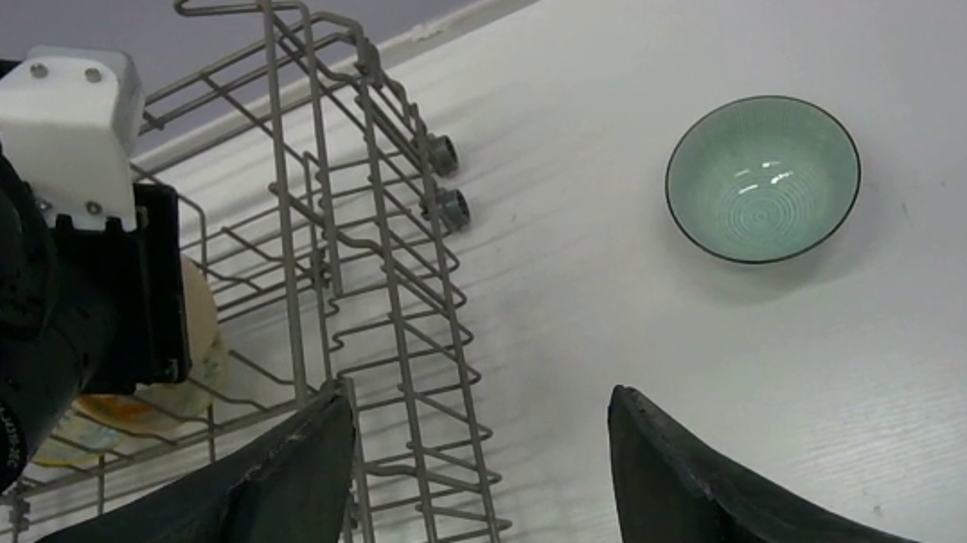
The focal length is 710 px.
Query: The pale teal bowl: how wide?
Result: Around 0.112 metres.
